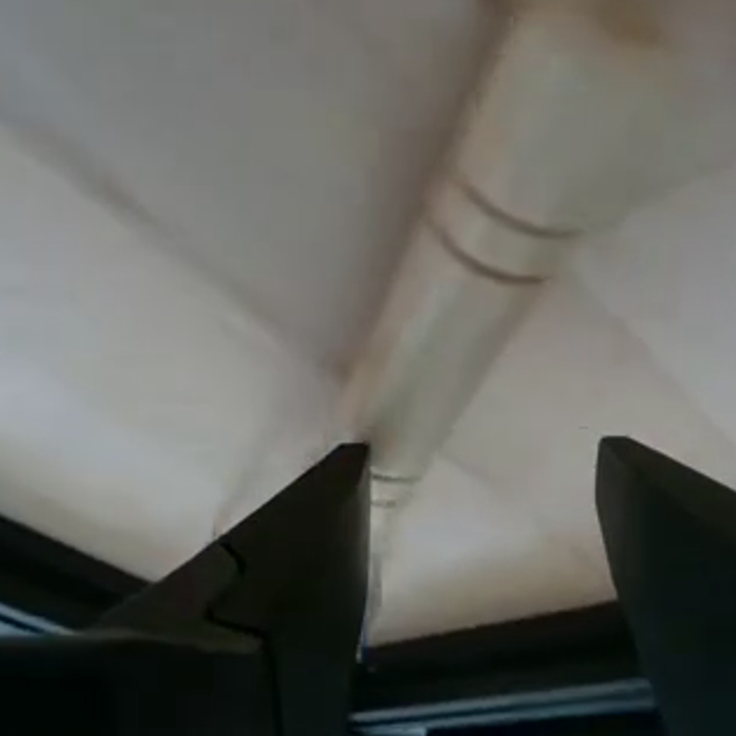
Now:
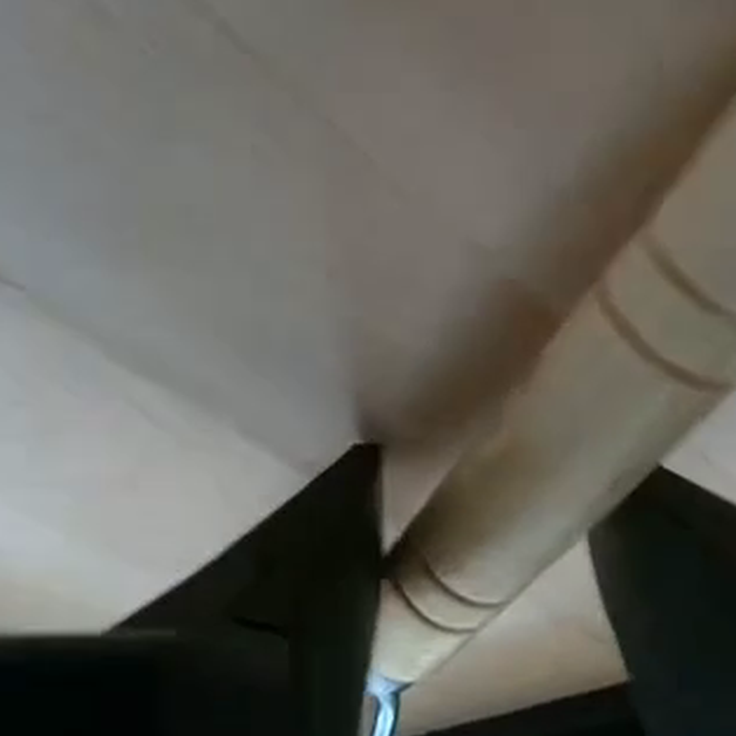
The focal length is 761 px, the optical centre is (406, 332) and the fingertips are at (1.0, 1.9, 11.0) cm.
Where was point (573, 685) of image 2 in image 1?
[559, 598]
